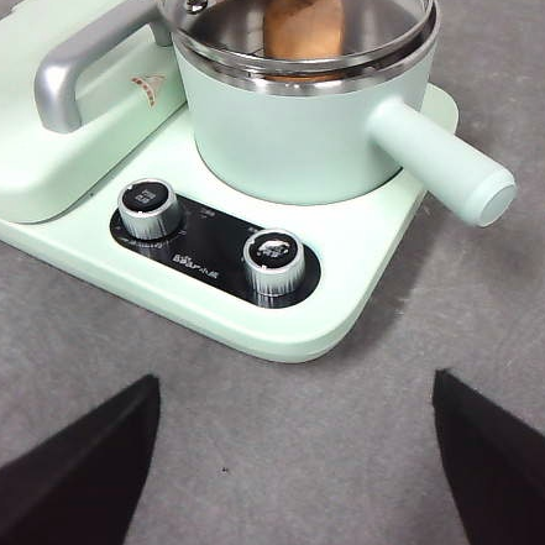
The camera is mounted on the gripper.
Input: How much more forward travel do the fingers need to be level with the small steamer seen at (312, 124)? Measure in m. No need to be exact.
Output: 0.20 metres
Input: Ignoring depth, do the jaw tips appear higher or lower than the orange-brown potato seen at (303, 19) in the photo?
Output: lower
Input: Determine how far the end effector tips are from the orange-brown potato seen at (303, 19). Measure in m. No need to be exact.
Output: 0.26 metres
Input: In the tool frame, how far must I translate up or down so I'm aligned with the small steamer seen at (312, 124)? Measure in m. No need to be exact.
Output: up 0.03 metres
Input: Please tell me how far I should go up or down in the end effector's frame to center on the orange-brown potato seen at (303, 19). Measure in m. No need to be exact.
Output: up 0.08 metres
